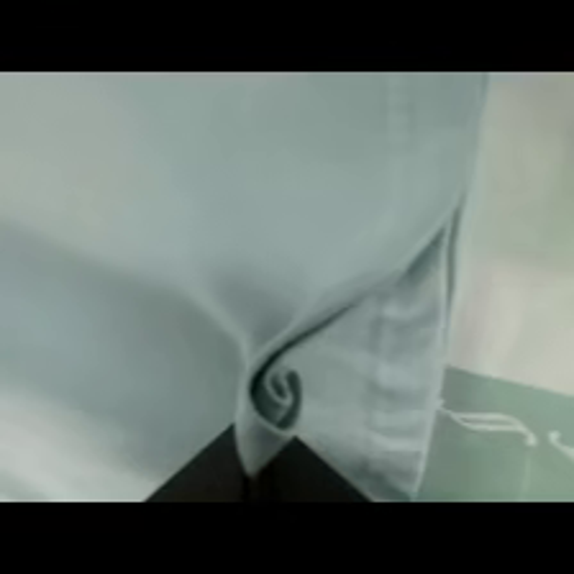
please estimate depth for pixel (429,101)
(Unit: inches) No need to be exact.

about 6 inches

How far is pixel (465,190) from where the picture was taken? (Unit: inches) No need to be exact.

about 6 inches

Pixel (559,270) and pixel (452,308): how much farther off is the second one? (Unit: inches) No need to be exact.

about 1 inch

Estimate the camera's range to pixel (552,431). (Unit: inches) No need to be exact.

about 7 inches

